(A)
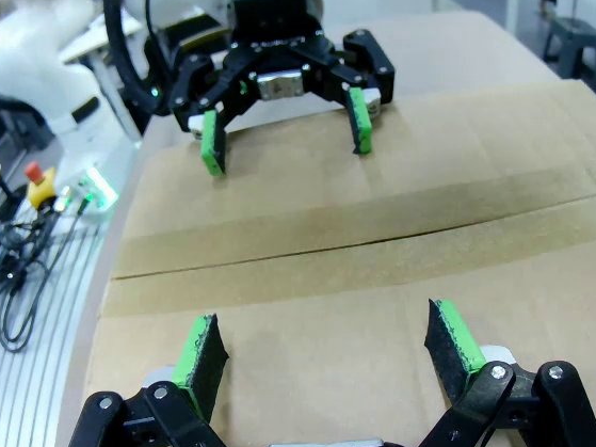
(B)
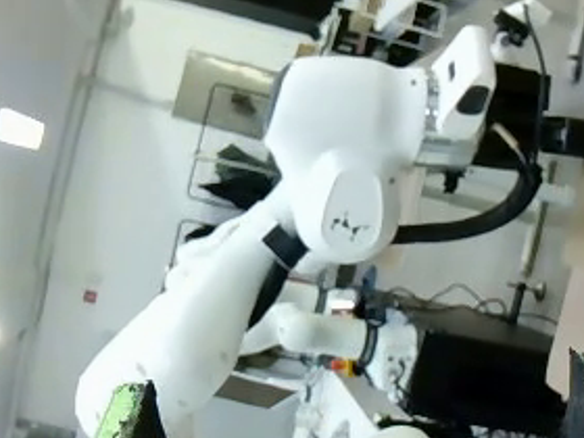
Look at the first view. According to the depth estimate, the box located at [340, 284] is 16.3 centimeters from the camera.
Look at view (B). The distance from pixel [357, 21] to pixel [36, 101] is 123.1 centimeters.
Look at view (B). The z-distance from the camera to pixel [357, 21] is 273.9 centimeters.
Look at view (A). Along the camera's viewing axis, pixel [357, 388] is 12.9 centimeters out.
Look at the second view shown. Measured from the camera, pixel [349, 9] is 272.8 centimeters away.
